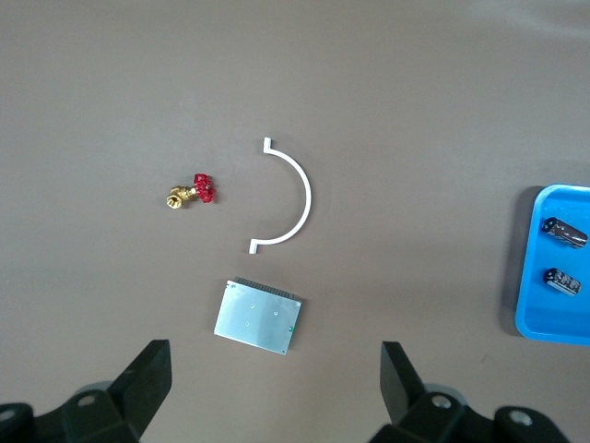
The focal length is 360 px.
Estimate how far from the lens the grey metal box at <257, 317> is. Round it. The camera is 0.61m from the grey metal box at <257, 317>.
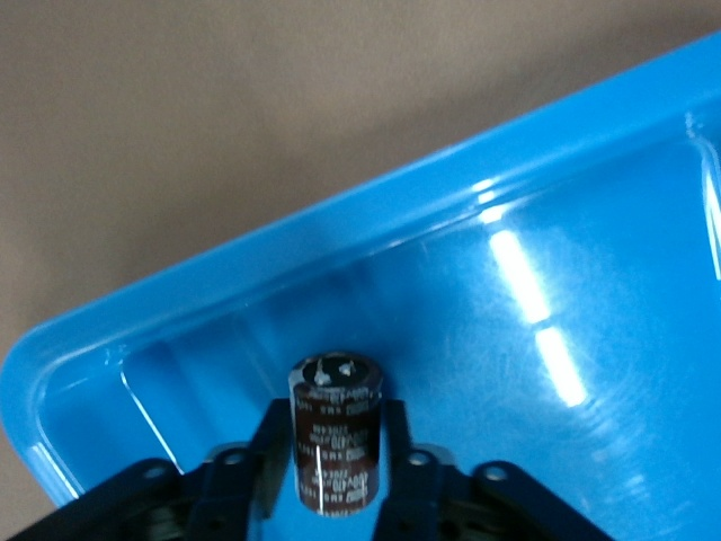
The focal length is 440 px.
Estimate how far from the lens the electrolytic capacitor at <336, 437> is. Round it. The camera is 0.13m from the electrolytic capacitor at <336, 437>.
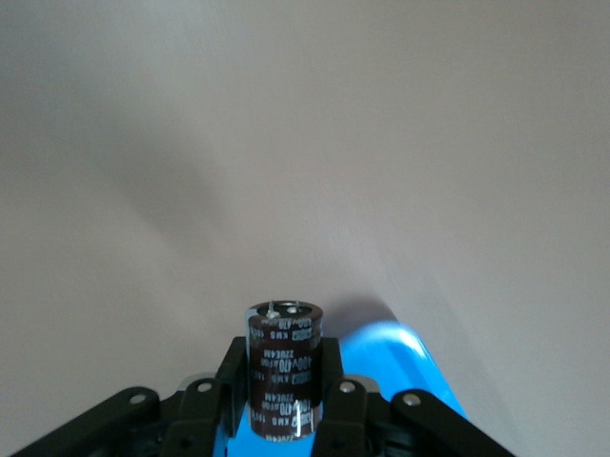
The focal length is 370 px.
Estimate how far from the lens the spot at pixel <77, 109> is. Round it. The camera is 0.23m from the spot at pixel <77, 109>.
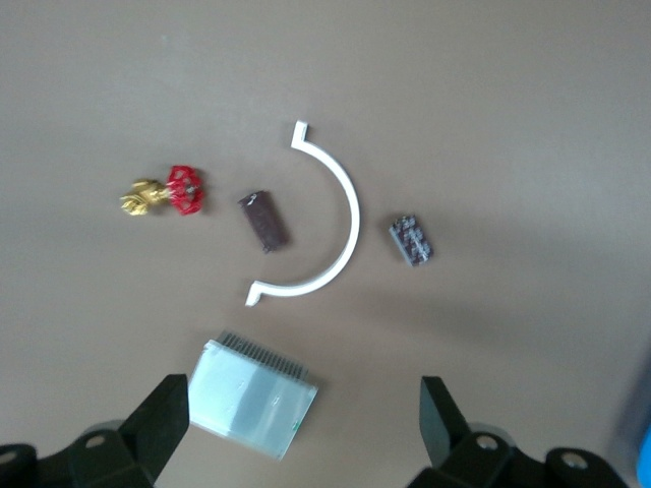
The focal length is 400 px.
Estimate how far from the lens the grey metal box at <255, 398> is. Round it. The camera is 0.43m from the grey metal box at <255, 398>.
